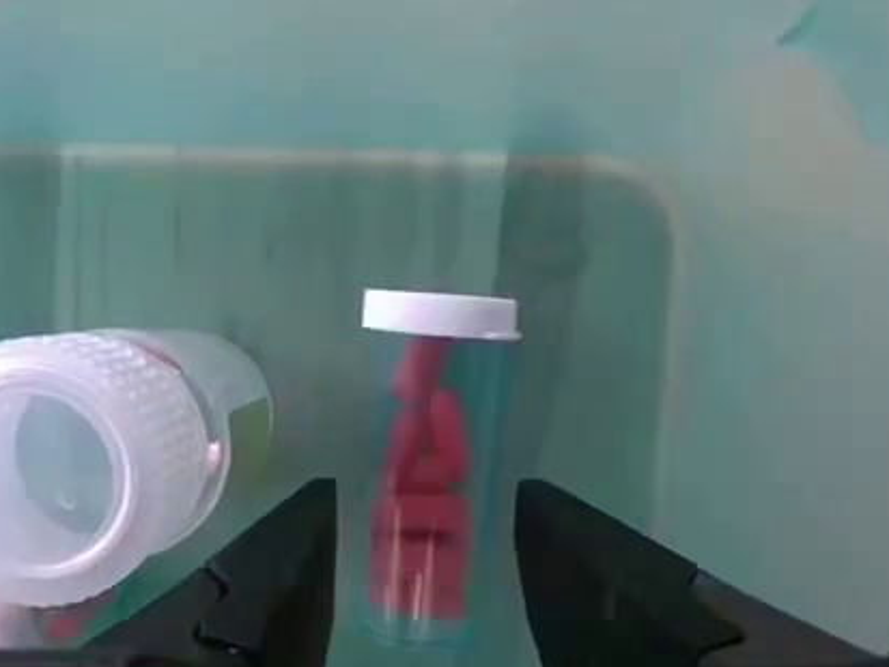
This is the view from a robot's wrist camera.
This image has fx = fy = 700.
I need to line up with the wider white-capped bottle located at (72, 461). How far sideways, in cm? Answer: The left/right displacement of the wider white-capped bottle located at (72, 461) relative to the tool tip is 4.7 cm left.
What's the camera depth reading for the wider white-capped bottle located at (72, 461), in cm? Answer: The estimated depth of the wider white-capped bottle located at (72, 461) from the camera is 8.5 cm.
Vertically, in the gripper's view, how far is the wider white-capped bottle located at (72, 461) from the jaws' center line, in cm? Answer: Looking through the wrist camera, the vertical separation between the gripper's forward line and the wider white-capped bottle located at (72, 461) is 1.8 cm up.
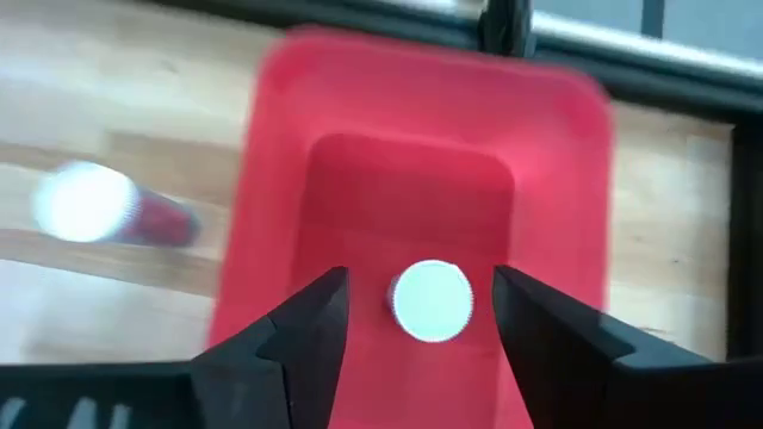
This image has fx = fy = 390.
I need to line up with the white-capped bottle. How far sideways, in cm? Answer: The left/right displacement of the white-capped bottle relative to the tool tip is 0.4 cm right.
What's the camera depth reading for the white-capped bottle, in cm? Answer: The estimated depth of the white-capped bottle from the camera is 12.7 cm.
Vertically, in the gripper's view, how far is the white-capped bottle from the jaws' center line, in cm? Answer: Looking through the wrist camera, the vertical separation between the gripper's forward line and the white-capped bottle is 1.6 cm down.
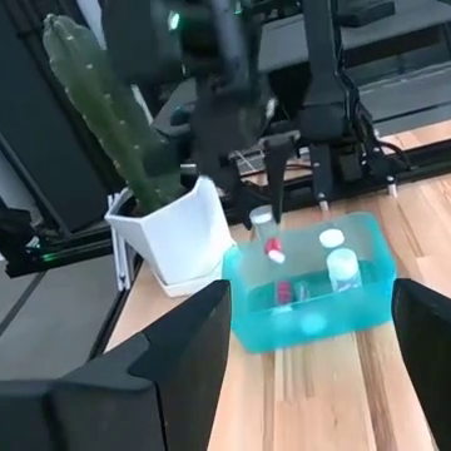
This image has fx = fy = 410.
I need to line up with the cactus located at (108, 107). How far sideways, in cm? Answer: The left/right displacement of the cactus located at (108, 107) relative to the tool tip is 20.0 cm left.
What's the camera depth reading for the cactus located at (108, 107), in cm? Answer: The estimated depth of the cactus located at (108, 107) from the camera is 44.7 cm.
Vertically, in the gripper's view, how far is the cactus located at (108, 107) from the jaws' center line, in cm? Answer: Looking through the wrist camera, the vertical separation between the gripper's forward line and the cactus located at (108, 107) is 2.1 cm up.
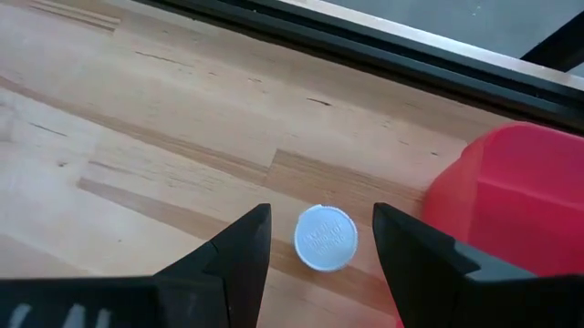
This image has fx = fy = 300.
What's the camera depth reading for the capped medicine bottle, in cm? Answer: The estimated depth of the capped medicine bottle from the camera is 11.9 cm.
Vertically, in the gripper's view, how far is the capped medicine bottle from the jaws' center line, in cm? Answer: Looking through the wrist camera, the vertical separation between the gripper's forward line and the capped medicine bottle is 1.4 cm down.
